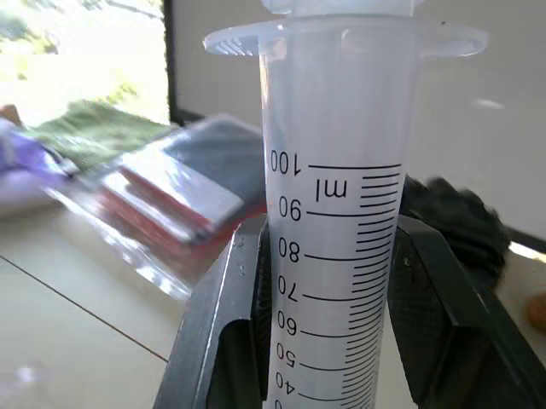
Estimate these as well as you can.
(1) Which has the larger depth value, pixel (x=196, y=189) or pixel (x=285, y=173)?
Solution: pixel (x=196, y=189)
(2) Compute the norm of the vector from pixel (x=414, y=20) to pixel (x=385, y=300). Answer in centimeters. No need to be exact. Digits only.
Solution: 7
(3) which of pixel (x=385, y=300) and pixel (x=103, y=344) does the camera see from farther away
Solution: pixel (x=103, y=344)
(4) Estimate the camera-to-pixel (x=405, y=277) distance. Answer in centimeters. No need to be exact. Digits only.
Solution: 8
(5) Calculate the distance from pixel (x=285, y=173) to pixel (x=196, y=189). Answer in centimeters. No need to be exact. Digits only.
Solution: 37
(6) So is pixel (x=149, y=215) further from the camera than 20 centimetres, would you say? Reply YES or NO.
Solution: YES
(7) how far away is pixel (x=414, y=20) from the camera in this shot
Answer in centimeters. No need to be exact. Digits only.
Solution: 6
